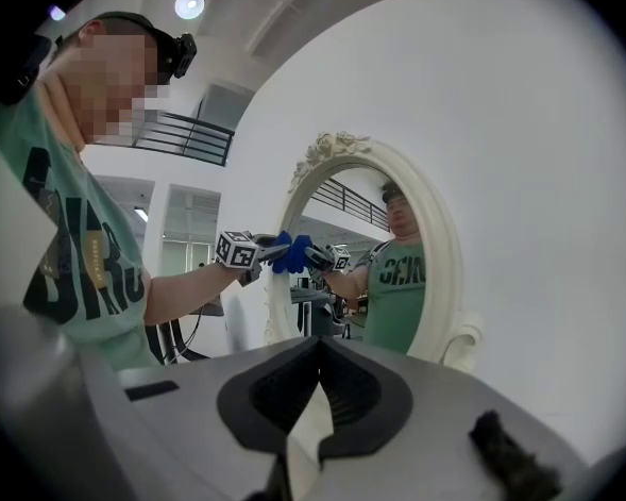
what depth is the cloth at pixel x=291, y=252 at
approx. 50.2 cm

I need to know if the point at x=421, y=163 is closer than 10 cm to the camera. Return a boolean.
false

The point at x=255, y=329 or the point at x=215, y=149: which one is nearer the camera?
the point at x=255, y=329

how far away is the point at x=442, y=151 from the camera in this shot
approx. 19.8 cm

